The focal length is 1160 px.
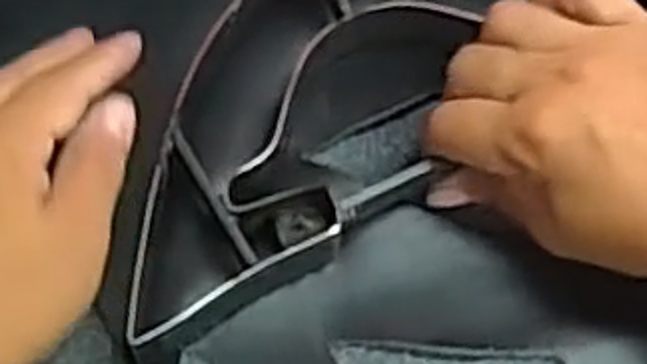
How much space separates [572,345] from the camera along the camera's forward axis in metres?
0.443

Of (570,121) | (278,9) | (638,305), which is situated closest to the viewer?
(570,121)

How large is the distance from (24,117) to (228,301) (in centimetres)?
11.6

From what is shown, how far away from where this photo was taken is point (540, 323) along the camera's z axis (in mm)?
447

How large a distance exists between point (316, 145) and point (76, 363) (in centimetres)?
12.9

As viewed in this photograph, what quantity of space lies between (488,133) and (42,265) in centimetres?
16.0

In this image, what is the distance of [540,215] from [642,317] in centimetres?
6.4

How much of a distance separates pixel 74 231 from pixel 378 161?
14.3cm

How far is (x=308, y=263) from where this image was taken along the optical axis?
0.452 metres

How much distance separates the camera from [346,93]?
48.5 cm

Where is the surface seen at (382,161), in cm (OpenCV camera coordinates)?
(2.4, -0.9, 47.4)

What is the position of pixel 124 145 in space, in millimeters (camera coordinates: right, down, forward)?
(-70, -13, 405)

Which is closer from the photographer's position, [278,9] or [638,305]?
[638,305]

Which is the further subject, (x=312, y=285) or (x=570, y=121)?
(x=312, y=285)

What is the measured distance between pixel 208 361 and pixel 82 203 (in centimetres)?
9.0

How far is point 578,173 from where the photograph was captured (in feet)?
1.296

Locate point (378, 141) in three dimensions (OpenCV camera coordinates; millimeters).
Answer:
(22, -17, 478)

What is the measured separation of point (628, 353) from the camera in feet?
1.450

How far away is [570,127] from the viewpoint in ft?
1.297

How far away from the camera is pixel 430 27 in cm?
49.3

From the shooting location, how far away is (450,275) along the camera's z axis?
1.499 ft

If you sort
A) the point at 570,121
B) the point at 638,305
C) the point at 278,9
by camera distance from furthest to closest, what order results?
the point at 278,9 > the point at 638,305 > the point at 570,121
